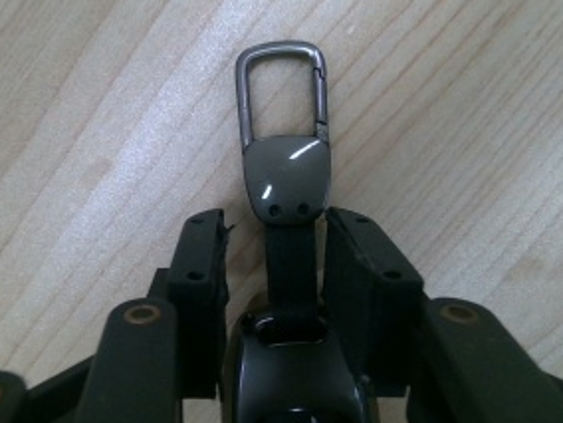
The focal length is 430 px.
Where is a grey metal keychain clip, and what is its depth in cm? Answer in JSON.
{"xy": [286, 159], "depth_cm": 9.0}
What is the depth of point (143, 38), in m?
0.106
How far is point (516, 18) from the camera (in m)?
0.100
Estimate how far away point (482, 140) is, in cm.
10.6
